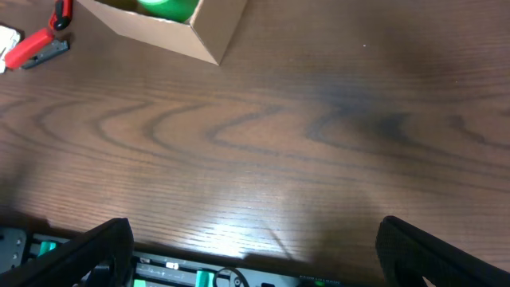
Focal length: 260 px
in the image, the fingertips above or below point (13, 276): above
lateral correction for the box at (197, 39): left
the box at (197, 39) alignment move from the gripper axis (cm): 7 left, then 6 up
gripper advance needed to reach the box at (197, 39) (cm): 26
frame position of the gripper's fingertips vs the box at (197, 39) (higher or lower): lower
